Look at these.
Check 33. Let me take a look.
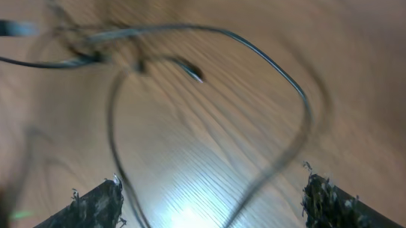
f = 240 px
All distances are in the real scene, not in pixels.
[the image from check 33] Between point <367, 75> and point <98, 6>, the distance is 440 mm.
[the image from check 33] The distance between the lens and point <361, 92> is 238 mm.
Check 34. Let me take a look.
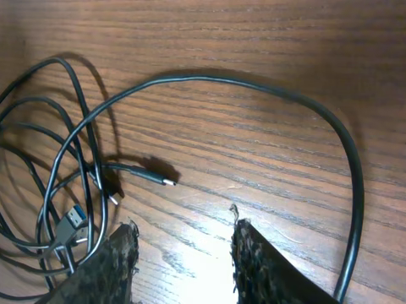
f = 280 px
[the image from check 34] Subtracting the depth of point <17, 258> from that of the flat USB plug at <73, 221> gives -46 mm.
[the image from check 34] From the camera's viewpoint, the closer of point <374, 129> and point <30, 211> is point <374, 129>.
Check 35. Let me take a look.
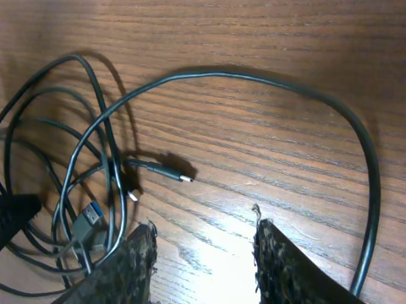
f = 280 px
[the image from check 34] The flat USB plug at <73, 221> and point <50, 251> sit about 40 mm from each other.
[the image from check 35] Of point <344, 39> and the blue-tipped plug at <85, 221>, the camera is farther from the blue-tipped plug at <85, 221>.
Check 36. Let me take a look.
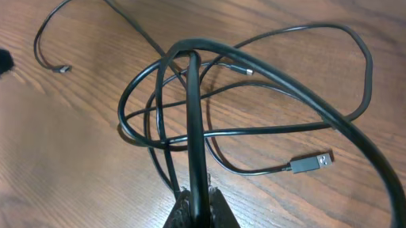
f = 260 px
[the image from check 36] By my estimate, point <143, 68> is 374 mm from the camera.
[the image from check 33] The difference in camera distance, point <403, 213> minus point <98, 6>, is -236 mm.
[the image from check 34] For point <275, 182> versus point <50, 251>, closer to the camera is point <275, 182>.
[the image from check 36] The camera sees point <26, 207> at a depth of 423 mm.
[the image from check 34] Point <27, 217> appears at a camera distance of 245 mm.
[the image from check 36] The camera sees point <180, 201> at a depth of 82 mm.
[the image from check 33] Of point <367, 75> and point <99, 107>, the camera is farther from point <99, 107>.
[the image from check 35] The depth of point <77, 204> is 236 mm.
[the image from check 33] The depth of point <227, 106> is 299 mm.
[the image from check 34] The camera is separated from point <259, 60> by 166 mm.
